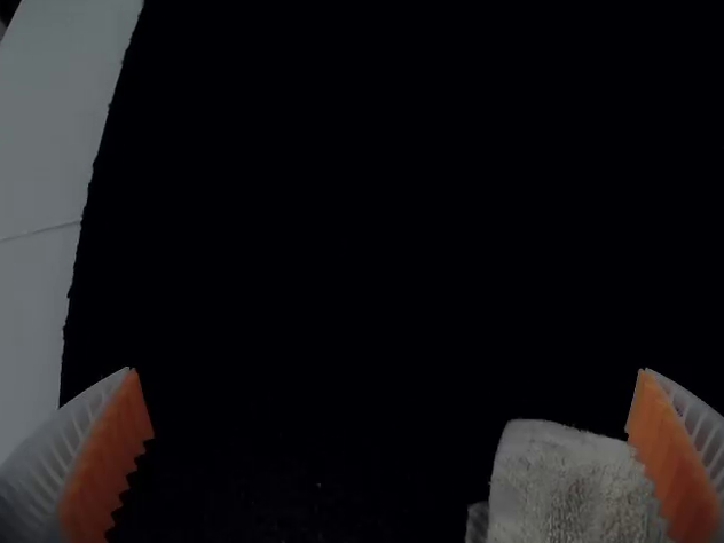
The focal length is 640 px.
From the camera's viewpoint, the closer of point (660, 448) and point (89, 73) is point (660, 448).
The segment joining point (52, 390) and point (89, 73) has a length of 220 mm.
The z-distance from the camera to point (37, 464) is 92 mm.
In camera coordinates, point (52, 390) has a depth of 301 mm.
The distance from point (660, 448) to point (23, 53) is 527 mm.
